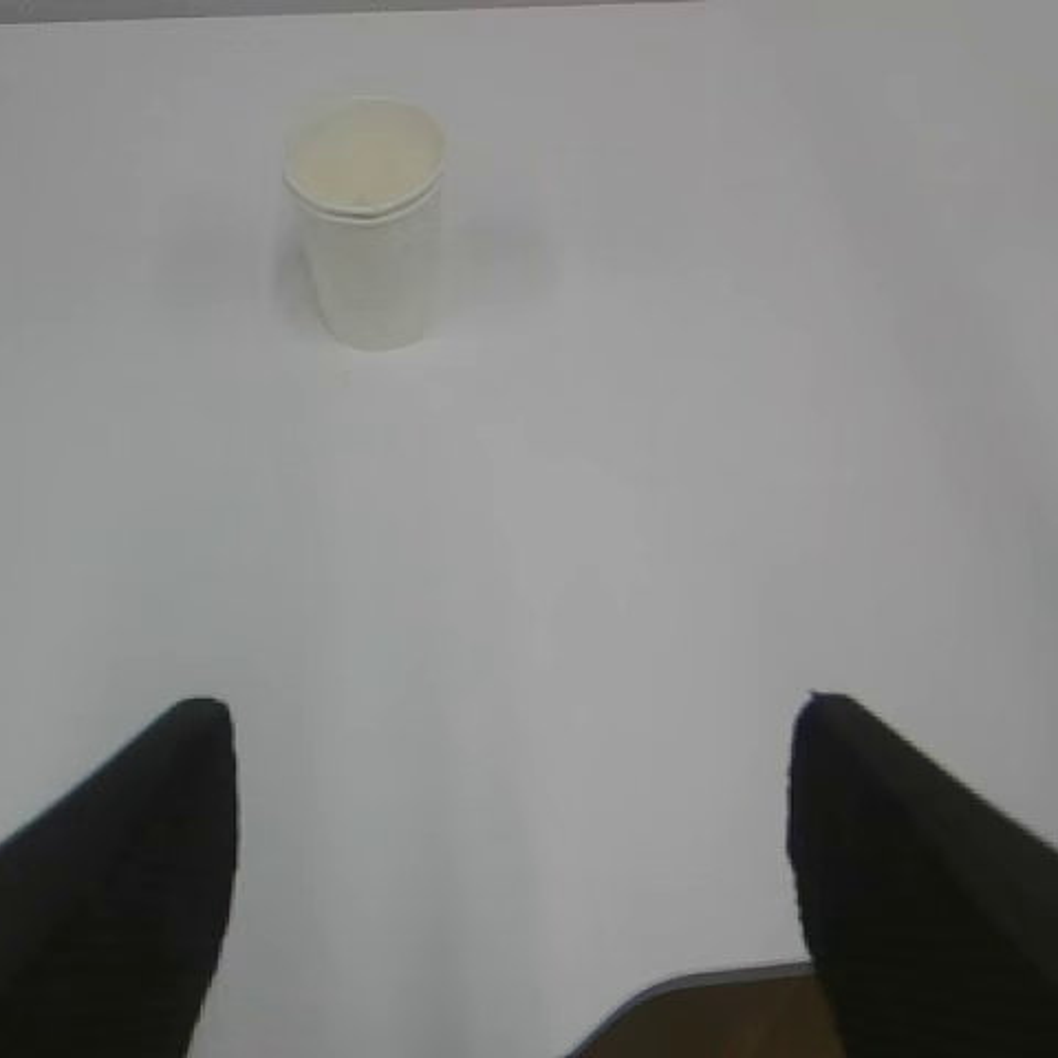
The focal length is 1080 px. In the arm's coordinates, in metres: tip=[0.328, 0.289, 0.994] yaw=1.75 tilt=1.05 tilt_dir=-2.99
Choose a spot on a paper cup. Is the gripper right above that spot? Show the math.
Paper cup: pixel (366, 221)
Spot straight below the gripper: below the picture
Gap right in the picture ≈ -0.047 m
Gap up in the picture ≈ 0.297 m
Picture right, in the arm's axes = (cos(yaw), sin(yaw)) = (cos(1.75), sin(1.75)) = (-0.178, 0.984)
Picture up, in the arm's axes = (-sin(yaw), cos(yaw)) = (-0.984, -0.178)
Move = gap right × picture right + gap up × picture up = -0.047 × (-0.178, 0.984) + 0.297 × (-0.984, -0.178) = (-0.284, -0.099) m
Target = tip + move = (0.328, 0.289) + (-0.284, -0.099) = (0.044, 0.190) m
Distance to move = √((-0.284)² + (-0.099)²) = 0.301 m
Lined up (within 0.02 m)? 0.301 ≥ 0.02, so no
